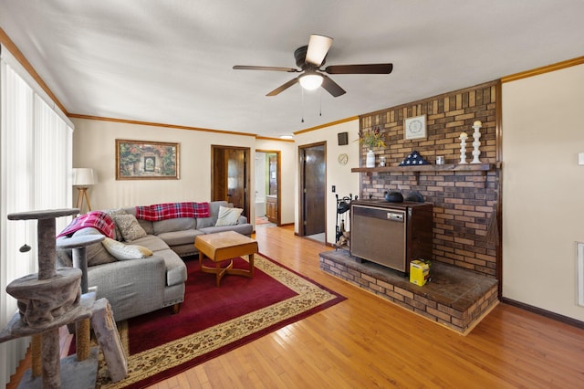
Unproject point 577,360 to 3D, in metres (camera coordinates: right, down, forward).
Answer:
(2.14, 1.24, 1.88)

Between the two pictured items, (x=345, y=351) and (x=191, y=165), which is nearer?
(x=345, y=351)

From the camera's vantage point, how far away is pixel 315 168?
5.93 m

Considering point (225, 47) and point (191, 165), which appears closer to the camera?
point (225, 47)

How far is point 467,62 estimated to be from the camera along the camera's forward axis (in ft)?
7.70

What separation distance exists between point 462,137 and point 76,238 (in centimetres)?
393

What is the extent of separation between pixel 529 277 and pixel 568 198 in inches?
33.9

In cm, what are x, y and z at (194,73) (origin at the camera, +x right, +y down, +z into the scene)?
(-100, -124, 257)

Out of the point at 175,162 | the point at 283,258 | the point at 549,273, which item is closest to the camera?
the point at 549,273

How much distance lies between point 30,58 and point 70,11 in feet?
3.66

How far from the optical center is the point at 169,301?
243 centimetres

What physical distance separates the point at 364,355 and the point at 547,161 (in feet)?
8.46

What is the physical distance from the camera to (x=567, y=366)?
182 centimetres

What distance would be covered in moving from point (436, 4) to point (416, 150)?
220 cm

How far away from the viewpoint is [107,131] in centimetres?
443

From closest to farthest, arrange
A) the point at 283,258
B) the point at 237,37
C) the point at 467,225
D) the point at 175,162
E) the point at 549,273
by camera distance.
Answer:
the point at 237,37
the point at 549,273
the point at 467,225
the point at 283,258
the point at 175,162

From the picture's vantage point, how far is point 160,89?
3.02 metres

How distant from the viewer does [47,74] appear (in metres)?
2.58

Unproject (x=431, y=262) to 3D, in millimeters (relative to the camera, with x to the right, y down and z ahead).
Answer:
(1610, 787, 2893)

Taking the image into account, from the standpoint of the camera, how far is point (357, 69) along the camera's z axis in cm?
193

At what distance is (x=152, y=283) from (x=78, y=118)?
11.9ft

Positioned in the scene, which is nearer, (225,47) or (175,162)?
(225,47)

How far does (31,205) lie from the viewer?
216 cm
